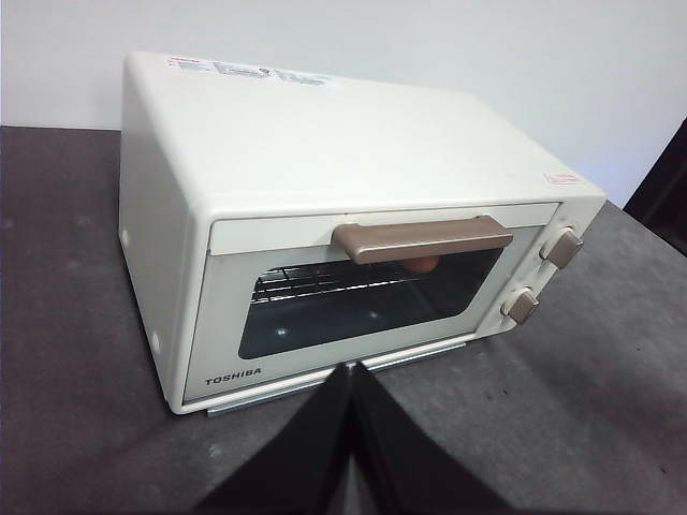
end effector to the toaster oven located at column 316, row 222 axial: 167 mm
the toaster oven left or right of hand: left
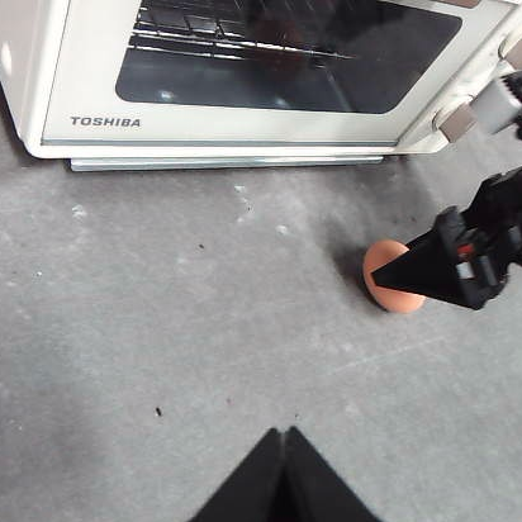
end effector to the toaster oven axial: 229 mm
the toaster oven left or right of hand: left
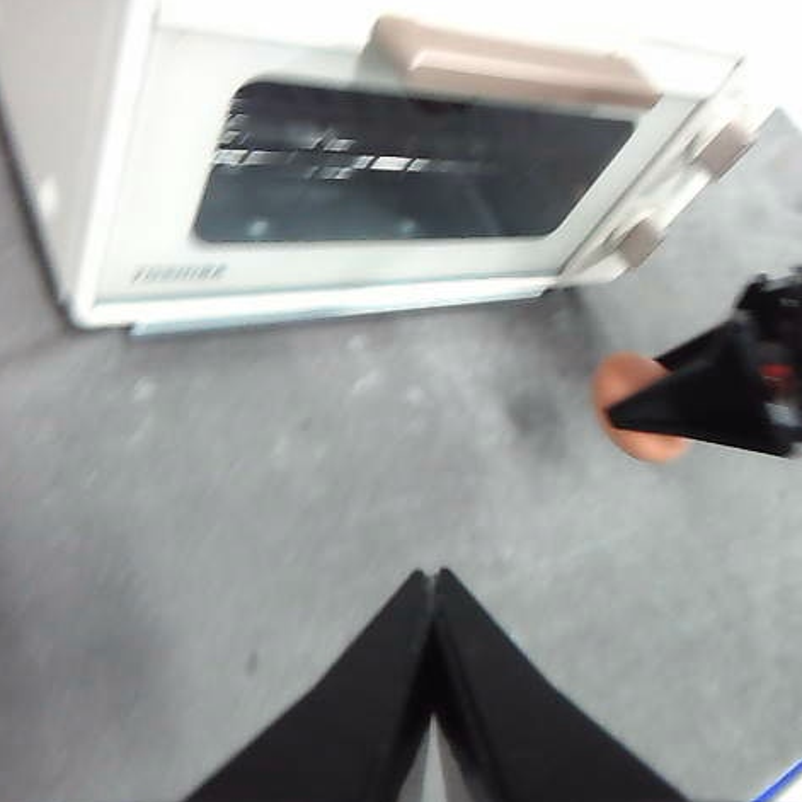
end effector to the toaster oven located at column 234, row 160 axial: 208 mm
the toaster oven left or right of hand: left
